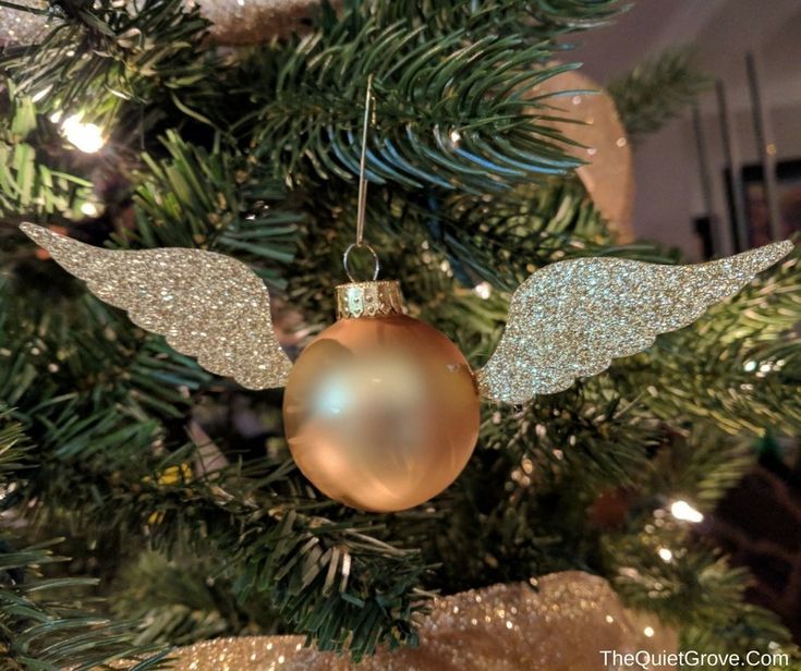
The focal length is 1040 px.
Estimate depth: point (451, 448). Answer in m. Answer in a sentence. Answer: From where the picture was taken, point (451, 448) is about 0.22 m away.
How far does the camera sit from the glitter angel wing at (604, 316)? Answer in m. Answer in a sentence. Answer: From where the picture was taken, the glitter angel wing at (604, 316) is about 0.22 m away.
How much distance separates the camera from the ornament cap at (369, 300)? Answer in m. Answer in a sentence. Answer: Along the camera's viewing axis, the ornament cap at (369, 300) is 0.23 m out.
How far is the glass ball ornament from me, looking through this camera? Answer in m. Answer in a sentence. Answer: The camera sees the glass ball ornament at a depth of 0.21 m.
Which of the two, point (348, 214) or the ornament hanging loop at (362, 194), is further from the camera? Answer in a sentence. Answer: In this photo, of point (348, 214) and the ornament hanging loop at (362, 194), the more distant one is point (348, 214).
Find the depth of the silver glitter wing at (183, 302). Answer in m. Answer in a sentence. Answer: The z-distance from the camera to the silver glitter wing at (183, 302) is 0.23 m.
